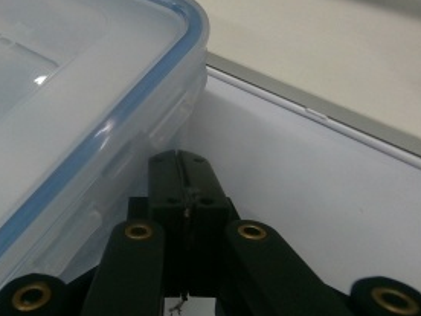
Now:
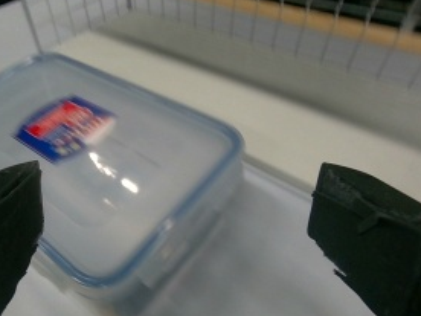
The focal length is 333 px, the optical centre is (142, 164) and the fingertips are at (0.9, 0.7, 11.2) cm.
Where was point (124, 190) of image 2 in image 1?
out of view
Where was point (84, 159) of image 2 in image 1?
out of view
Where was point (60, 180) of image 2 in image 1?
out of view
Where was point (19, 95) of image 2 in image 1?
out of view
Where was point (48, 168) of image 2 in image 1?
out of view
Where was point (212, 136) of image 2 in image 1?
[155, 15]
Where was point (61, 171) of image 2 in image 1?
out of view
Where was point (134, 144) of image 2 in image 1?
[16, 33]
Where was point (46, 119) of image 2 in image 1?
out of view
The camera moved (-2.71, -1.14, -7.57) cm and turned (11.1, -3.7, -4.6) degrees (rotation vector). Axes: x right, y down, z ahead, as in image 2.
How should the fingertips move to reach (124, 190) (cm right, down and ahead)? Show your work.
Same point in image 1: out of view, so can't triangulate
Depth by eye ≈ 16.4 cm
Right of the camera = (x - centre x) * depth / focal length = (124 - 142) * 16.4 / 333 = -0.9 cm
Down from the camera = (y - centre y) * depth / focal length = (190 - 164) * 16.4 / 333 = 1.3 cm
Offset = (right, down, depth) - fingertips = (-0.9, 1.3, 16.4) - (0.9, 0.7, 11.2) = (-1.8, 0.6, 5.2) cm
Between the fingers? no
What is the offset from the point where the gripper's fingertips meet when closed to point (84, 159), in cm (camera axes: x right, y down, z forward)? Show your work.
Same point in image 1: out of view, so can't triangulate
Depth by eye ≈ 18.0 cm
Right of the camera = (x - centre x) * depth / focal length = (84 - 142) * 18.0 / 333 = -3.1 cm
Down from the camera = (y - centre y) * depth / focal length = (159 - 164) * 18.0 / 333 = -0.3 cm
Offset = (right, down, depth) - fingertips = (-3.1, -0.3, 18.0) - (0.9, 0.7, 11.2) = (-4.0, -1.0, 6.8) cm
Between the fingers? no
